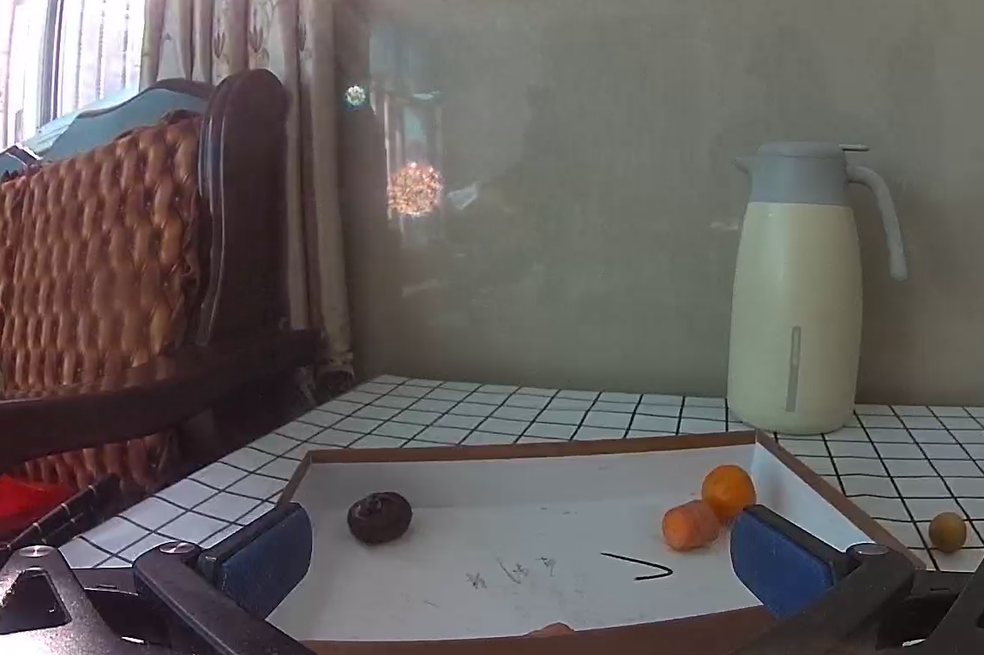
Q1. If x were measured leftward from the right edge, which of the orange chunk and the image centre would have the higher x, the object or the centre?
A1. The centre

Q2. For a narrow frame that holds only half the photo, left or right, which half should go in so the orange chunk is excluded?
A2. Left

Q3. Imagine arms parked at each side of the frame. Which arm, left or right, would need to stretch more to reach the cream thermos jug?
A3. Left

Q4. If this camera image were flipped horizontally once, which side of the dark wrinkled fruit @ 380,518 would the cream thermos jug be on: left or right?
A4. Left

